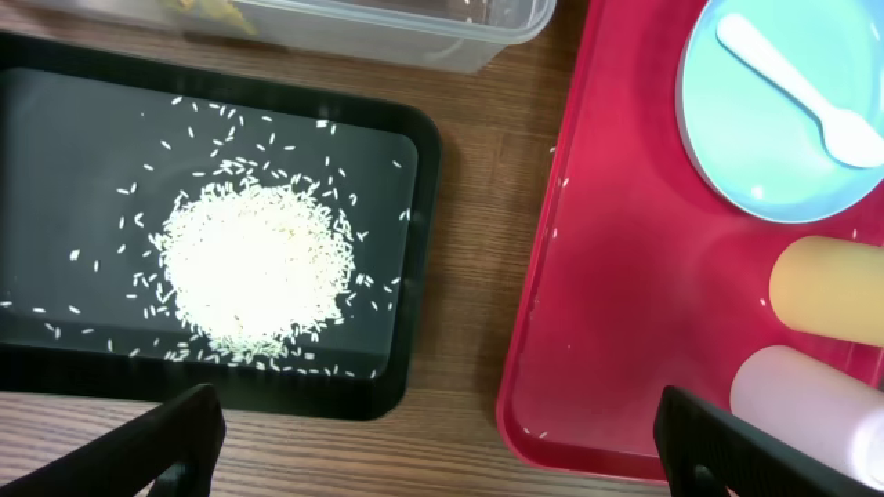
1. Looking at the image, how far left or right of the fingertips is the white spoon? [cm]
right by 29.9 cm
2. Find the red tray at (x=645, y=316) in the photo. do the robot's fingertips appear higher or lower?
lower
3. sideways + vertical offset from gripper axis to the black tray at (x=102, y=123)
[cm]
left by 20.1 cm, up by 2.4 cm
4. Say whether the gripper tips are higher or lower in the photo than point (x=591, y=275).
lower
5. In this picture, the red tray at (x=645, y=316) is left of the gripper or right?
right
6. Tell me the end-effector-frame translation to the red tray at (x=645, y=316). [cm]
right by 14.9 cm, down by 11.6 cm, forward by 20.2 cm
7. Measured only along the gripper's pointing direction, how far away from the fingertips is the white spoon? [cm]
25.8 cm
